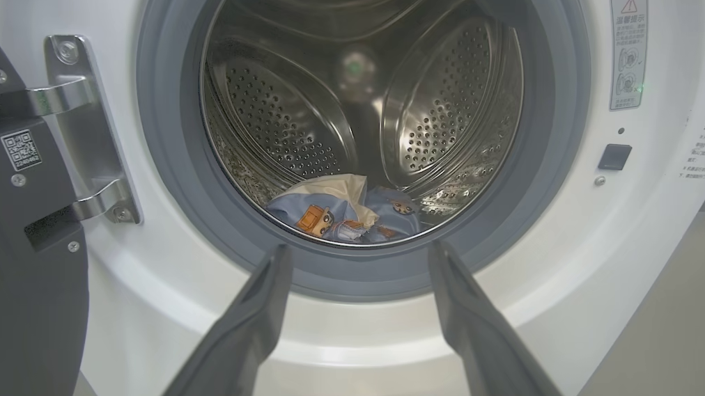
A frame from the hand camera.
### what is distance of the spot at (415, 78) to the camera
Roughly 0.524 metres.

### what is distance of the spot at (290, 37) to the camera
Roughly 0.496 metres.

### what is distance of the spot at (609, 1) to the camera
Roughly 0.195 metres.

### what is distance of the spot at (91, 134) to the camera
Roughly 0.226 metres.

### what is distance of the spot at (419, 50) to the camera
Roughly 0.499 metres.

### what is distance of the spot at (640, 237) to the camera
Roughly 0.275 metres.

